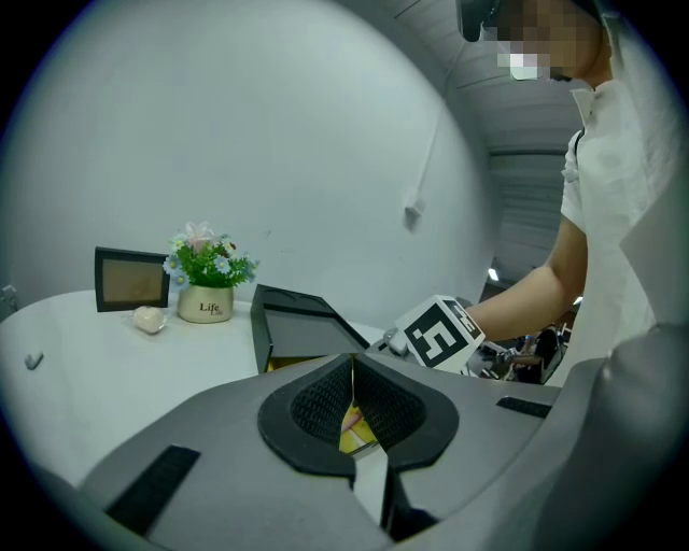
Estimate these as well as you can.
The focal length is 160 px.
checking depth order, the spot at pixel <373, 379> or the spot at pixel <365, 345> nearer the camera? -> The spot at pixel <373, 379>.
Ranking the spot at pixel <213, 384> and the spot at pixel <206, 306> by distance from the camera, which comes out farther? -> The spot at pixel <206, 306>.
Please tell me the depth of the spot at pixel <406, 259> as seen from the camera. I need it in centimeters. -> 78.9 cm.
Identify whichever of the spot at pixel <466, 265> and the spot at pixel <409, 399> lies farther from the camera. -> The spot at pixel <466, 265>.
